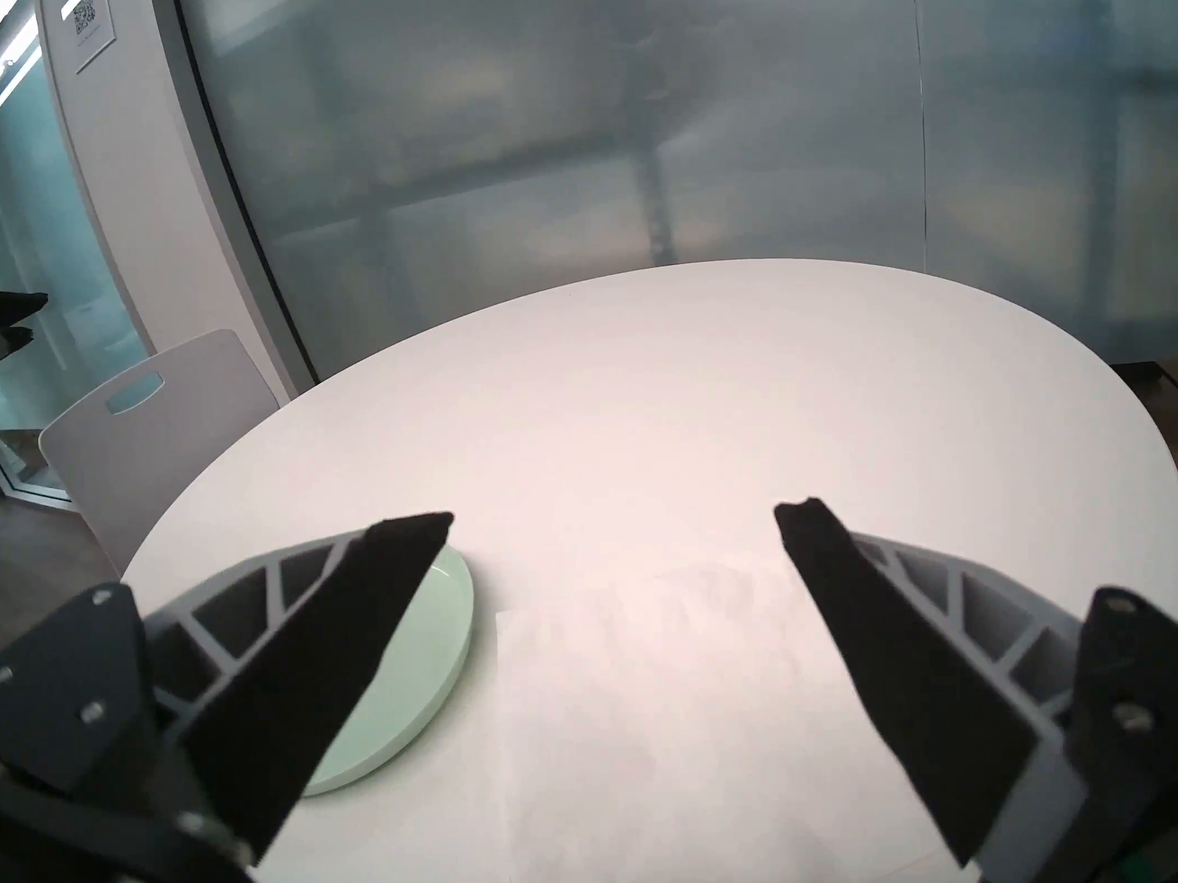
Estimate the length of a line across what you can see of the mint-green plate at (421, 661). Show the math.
Actual size ≈ 12.6 cm
Opposite edges: (355, 780), (470, 575)
Size in pixels = √((470 − 355)² + (780 − 575)²) = 235 px
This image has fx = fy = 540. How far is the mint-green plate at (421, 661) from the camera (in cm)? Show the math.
Depth = focal length × actual size / size in pixels = 540 × 12.6 / 235 = 29.0 cm
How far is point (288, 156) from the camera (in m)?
1.10
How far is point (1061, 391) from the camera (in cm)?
40.1
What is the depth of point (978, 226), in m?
0.81
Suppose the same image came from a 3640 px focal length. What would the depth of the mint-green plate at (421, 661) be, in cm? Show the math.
Depth = focal length × actual size / size in pixels = 3640 × 12.6 / 235 = 195.2 cm
